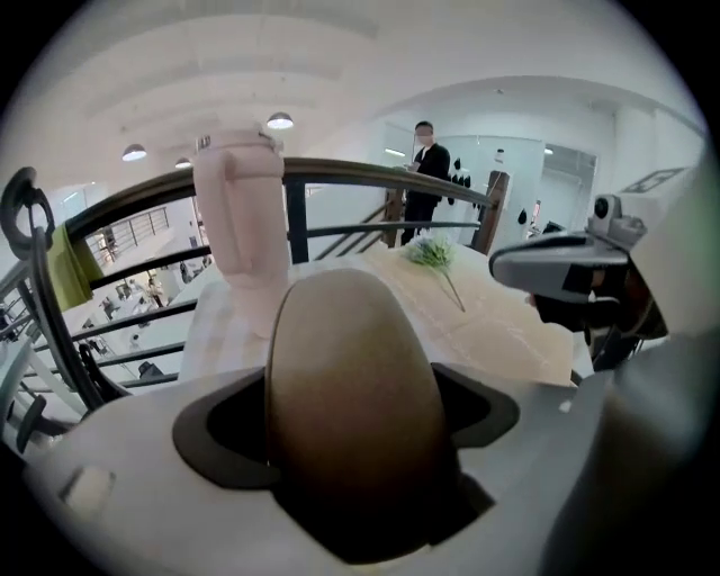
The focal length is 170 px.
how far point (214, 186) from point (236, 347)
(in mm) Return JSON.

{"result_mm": 222}

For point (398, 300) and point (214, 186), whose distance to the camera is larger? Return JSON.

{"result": "point (398, 300)"}

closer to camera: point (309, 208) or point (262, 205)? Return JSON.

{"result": "point (262, 205)"}

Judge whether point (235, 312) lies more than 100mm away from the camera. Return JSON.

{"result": true}

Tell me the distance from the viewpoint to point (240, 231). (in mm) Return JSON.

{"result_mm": 144}

